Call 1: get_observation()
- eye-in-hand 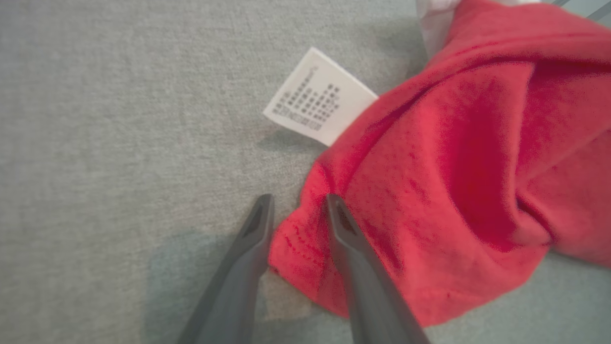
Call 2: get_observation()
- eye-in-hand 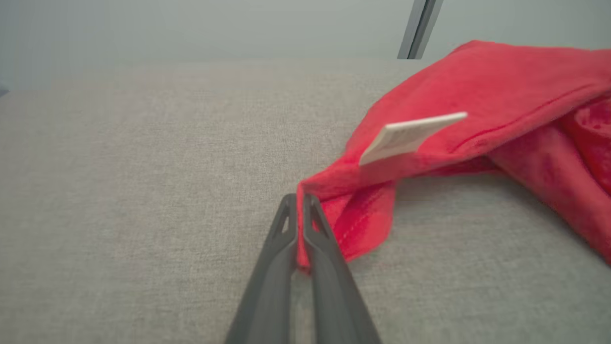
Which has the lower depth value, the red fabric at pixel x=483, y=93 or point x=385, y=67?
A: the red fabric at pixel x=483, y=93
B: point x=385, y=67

A

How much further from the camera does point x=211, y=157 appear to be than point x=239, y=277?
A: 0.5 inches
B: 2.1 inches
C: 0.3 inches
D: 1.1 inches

B

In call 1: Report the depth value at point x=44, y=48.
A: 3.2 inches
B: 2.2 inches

A

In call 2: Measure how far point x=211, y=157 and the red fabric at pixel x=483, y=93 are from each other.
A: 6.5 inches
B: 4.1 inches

A

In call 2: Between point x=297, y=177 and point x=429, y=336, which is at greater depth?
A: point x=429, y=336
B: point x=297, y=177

B

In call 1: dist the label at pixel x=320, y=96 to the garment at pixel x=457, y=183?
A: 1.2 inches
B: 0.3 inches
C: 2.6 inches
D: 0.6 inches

C

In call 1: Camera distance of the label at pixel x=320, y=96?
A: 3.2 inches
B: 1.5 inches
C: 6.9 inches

A

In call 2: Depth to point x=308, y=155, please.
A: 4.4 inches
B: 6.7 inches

B

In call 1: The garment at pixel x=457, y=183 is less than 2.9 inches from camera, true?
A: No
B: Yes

A

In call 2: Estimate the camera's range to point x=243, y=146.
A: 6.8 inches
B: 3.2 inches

A

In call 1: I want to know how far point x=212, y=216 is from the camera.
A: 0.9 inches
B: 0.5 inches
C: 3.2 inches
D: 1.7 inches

C

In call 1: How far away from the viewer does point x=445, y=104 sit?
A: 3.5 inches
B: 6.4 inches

A

